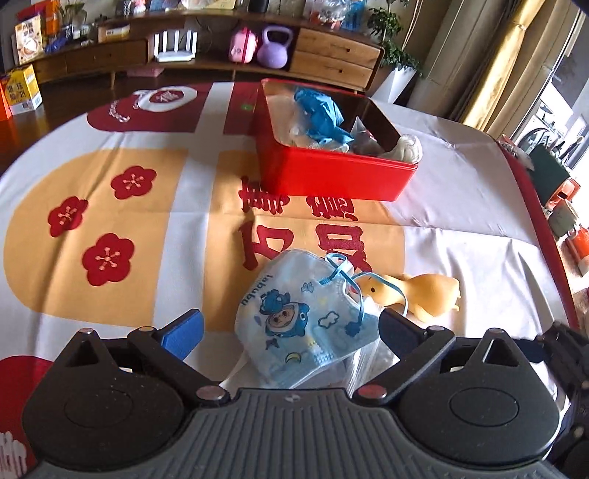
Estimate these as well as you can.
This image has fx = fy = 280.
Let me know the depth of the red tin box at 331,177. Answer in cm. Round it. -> 28 centimeters
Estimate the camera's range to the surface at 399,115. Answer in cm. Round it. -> 53 centimeters
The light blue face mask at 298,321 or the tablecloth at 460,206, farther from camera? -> the tablecloth
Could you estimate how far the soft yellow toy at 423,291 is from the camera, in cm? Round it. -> 23 centimeters
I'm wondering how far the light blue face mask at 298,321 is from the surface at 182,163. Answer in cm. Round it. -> 22 centimeters
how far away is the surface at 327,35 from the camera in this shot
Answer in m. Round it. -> 1.18 meters
